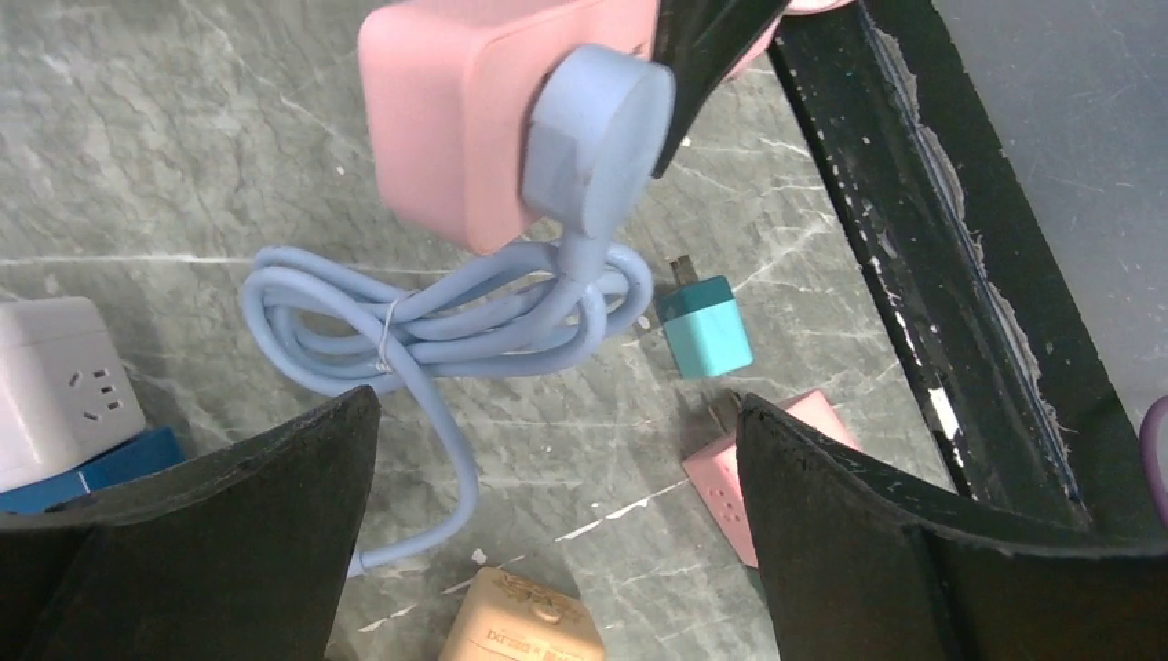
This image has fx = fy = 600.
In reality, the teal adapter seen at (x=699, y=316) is 3.8 centimetres wide.
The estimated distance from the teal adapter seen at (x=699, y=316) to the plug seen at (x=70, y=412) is 24.3 centimetres.
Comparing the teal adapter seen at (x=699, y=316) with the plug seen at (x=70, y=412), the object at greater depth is the teal adapter.
